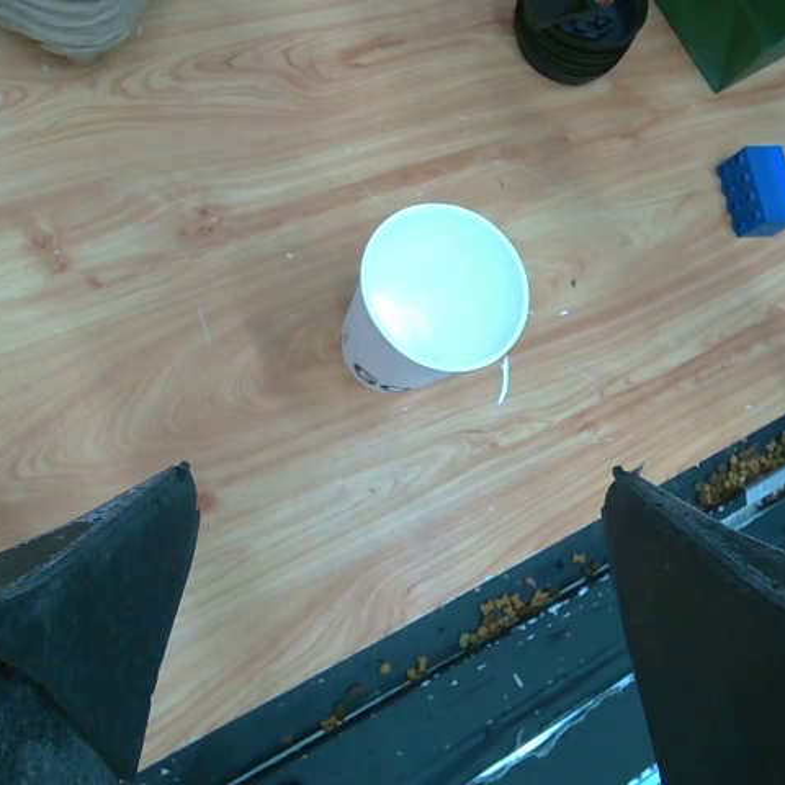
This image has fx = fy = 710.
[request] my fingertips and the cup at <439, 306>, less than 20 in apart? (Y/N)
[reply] Y
